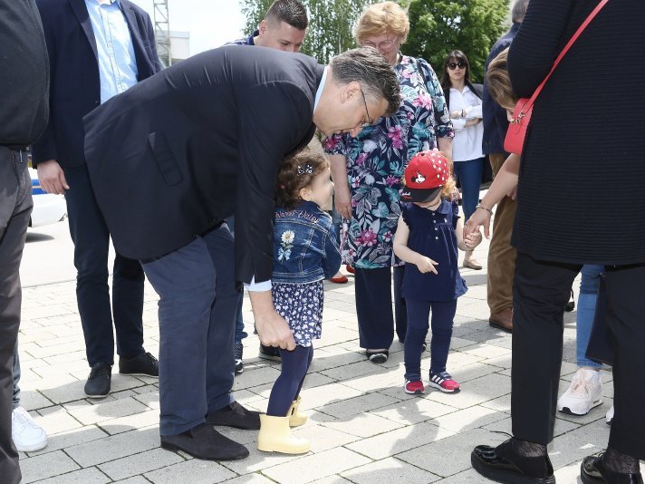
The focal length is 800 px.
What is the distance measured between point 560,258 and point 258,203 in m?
1.06

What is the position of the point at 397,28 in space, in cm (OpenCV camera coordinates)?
(43, -123, 458)

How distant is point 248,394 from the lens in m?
4.17

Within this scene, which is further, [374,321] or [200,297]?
[374,321]

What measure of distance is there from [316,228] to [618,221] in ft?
4.36

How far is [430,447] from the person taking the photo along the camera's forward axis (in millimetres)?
3372

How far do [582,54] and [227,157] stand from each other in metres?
1.31

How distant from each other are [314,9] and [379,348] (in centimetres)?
4721

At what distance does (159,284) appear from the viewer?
10.8ft

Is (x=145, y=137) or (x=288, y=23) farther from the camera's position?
(x=288, y=23)

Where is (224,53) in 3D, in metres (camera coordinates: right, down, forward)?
(-0.37, -0.71, 3.01)

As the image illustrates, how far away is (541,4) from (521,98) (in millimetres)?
374

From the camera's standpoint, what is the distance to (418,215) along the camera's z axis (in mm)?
4183

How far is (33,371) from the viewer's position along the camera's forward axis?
15.2ft

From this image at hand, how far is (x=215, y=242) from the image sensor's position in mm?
3570

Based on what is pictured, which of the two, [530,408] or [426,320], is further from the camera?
[426,320]

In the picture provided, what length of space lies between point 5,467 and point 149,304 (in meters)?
3.82

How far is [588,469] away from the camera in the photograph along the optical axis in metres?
2.97

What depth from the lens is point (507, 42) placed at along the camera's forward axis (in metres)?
5.12

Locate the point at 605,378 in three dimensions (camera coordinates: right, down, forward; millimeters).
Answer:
(1505, 725, 4239)

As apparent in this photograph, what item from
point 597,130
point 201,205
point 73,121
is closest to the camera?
point 597,130

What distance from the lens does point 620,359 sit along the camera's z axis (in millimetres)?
2811

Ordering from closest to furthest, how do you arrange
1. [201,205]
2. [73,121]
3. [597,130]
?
[597,130], [201,205], [73,121]
